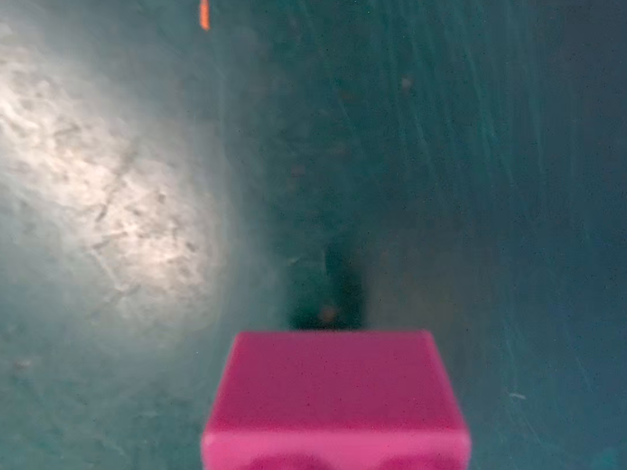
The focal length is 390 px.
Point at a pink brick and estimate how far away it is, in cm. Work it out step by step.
Location: (336, 438)
Opposite edges: (202, 460), (468, 460)
Apparent span = 468 - 202 = 266 px
Physical span ≈ 4.2 cm
Distance from the camera = focal length × physical span / apparent span = 390 × 4.2 / 266 = 6.2 cm
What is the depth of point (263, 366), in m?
0.072
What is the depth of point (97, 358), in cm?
11.6
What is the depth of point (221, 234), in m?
0.105
